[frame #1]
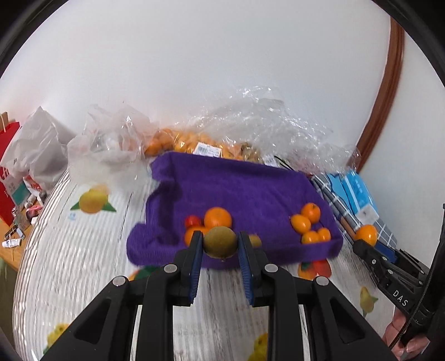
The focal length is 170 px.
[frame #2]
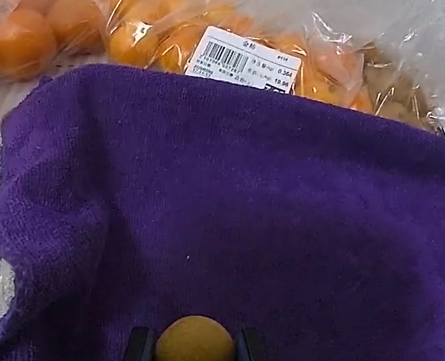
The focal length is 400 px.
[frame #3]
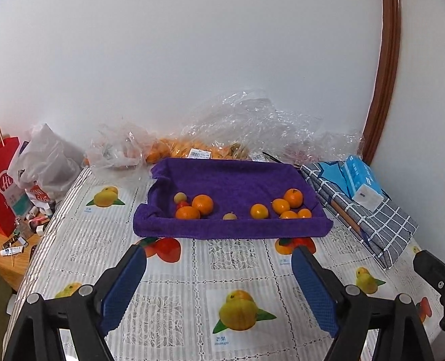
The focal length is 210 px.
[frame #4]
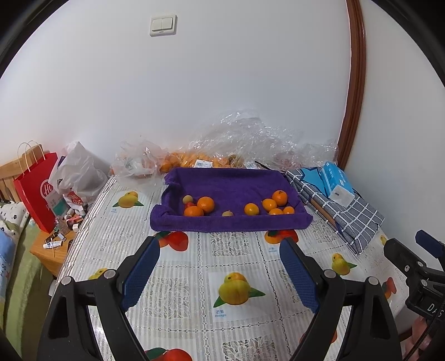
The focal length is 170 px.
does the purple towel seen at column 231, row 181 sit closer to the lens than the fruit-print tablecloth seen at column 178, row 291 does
No.
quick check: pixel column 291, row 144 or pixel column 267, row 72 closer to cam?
Pixel column 267, row 72.
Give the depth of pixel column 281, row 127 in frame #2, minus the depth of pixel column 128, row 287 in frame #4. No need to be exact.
0.13 m.
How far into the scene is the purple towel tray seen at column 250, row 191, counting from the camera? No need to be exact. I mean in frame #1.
About 0.34 m.
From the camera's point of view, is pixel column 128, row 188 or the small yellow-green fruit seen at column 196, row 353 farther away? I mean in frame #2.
Pixel column 128, row 188.
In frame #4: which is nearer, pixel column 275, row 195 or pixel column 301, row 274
Pixel column 301, row 274.
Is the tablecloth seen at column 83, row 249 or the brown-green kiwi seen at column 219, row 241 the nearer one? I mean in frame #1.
The brown-green kiwi.
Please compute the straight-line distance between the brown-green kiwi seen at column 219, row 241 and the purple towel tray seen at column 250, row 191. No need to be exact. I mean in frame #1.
About 0.24 m.
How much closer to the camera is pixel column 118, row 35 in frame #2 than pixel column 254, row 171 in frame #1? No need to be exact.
0.16 m.
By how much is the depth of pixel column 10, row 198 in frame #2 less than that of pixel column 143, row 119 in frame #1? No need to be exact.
0.18 m.
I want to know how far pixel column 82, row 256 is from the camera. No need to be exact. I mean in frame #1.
About 0.16 m.
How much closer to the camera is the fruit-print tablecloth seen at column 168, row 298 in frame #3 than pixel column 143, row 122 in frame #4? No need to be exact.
0.30 m.
